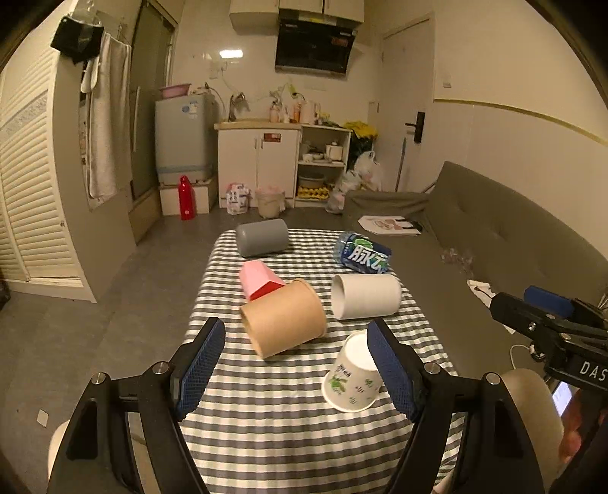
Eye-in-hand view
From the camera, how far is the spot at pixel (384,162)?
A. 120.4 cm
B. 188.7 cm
B.
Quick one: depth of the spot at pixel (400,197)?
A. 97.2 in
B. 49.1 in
B.
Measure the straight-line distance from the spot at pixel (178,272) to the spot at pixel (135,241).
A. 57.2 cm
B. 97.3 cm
A.
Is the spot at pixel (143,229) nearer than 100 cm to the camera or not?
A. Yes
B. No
B.
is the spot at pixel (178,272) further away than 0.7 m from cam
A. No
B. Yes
B.
